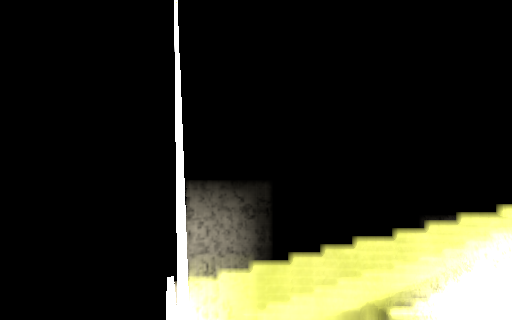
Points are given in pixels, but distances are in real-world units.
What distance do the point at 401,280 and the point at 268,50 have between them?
1.458 m

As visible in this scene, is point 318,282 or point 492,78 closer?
point 318,282

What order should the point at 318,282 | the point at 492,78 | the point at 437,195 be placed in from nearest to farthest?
the point at 318,282, the point at 437,195, the point at 492,78

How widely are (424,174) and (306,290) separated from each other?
1.179m

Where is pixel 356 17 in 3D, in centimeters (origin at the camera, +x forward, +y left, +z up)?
(169.4, -81.5, 115.6)

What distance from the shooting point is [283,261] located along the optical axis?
2.940ft

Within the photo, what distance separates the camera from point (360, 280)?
101.0cm

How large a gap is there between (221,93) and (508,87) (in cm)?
364.4

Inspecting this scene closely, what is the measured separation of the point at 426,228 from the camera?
128.9 cm

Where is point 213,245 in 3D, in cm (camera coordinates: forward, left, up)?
(81.1, 16.5, -33.2)

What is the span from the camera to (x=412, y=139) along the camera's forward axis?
1.501 m

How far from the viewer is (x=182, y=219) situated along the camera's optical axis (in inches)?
38.92

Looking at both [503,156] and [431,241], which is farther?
[503,156]

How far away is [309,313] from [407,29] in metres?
2.492

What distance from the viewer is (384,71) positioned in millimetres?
1620

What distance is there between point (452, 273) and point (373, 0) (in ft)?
7.288

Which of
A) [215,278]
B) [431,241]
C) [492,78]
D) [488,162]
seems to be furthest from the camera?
[492,78]

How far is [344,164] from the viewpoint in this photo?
118.7cm

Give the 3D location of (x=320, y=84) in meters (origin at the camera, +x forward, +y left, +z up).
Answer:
(1.304, -0.403, 0.471)

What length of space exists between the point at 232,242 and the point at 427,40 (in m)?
2.656

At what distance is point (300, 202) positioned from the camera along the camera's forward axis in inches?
39.76

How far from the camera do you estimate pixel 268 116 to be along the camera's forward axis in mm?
1085

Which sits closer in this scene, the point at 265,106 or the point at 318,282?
the point at 318,282
